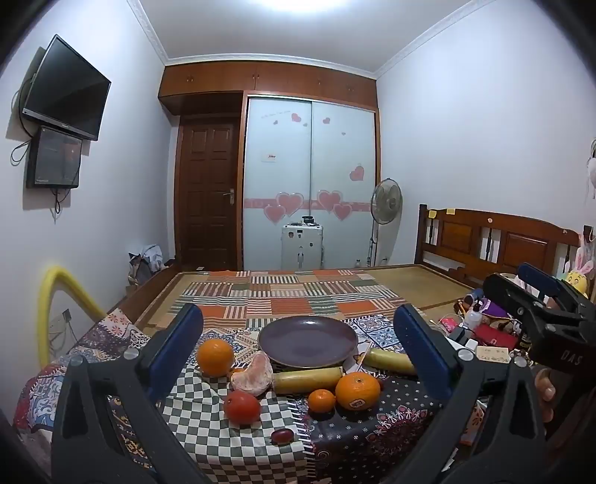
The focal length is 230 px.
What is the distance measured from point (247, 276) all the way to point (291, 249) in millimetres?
670

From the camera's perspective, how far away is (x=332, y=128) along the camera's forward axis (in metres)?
2.279

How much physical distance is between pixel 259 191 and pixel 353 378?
2.172 metres

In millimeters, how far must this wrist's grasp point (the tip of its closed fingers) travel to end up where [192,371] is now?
315

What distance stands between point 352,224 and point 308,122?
1213 mm

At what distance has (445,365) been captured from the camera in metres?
0.061

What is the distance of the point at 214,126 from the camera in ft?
8.490

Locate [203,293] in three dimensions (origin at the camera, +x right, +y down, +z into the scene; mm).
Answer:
(-494, 281, 1100)

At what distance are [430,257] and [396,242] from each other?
0.555 m

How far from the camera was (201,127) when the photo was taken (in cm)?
255.7

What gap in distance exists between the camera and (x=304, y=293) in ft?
3.907

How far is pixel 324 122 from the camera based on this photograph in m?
2.255

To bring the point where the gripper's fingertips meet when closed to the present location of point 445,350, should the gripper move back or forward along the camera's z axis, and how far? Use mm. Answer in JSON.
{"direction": "back", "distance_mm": 62}

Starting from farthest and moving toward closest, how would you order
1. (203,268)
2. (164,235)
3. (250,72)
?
(203,268) > (164,235) > (250,72)

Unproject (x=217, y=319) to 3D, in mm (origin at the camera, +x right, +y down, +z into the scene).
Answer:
(-335, 327, 860)

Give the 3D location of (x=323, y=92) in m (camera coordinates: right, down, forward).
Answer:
(0.281, -1.655, 2.170)

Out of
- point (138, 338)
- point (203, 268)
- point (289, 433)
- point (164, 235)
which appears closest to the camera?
point (289, 433)

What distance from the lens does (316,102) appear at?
7.223ft

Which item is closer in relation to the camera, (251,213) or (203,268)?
(251,213)

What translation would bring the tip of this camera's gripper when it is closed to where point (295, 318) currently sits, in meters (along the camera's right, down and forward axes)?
(-0.006, 0.147, 0.378)

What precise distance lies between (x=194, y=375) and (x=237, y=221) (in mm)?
2018

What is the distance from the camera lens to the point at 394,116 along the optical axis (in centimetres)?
202.8

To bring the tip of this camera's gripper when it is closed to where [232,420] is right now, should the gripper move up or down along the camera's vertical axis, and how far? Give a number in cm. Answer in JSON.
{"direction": "down", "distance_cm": 19.1}

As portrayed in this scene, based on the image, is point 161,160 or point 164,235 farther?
point 164,235

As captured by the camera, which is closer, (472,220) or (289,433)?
(289,433)

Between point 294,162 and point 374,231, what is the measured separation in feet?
3.561

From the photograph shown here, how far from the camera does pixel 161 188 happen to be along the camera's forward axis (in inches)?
94.20
